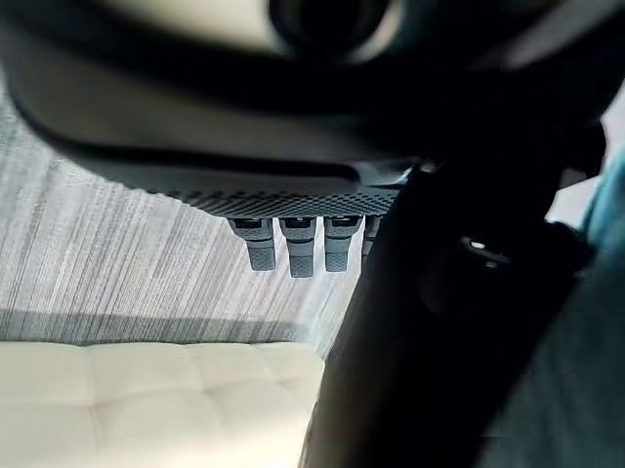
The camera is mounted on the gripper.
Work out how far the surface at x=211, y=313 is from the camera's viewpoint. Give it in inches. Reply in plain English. The surface at x=211, y=313 appears at a camera distance of 28.1 in.
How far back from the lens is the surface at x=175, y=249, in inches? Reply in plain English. From the viewpoint of this photo, the surface at x=175, y=249 is 24.0 in away.
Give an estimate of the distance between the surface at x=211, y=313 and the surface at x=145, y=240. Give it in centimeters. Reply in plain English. The distance from the surface at x=211, y=313 to the surface at x=145, y=240 is 23.4 cm.
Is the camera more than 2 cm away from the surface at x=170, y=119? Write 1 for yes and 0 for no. 1
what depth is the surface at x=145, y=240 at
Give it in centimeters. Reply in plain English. Measured from the camera, the surface at x=145, y=240 is 57.5 cm away.
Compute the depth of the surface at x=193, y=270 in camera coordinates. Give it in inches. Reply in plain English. The surface at x=193, y=270 is at a depth of 25.6 in.
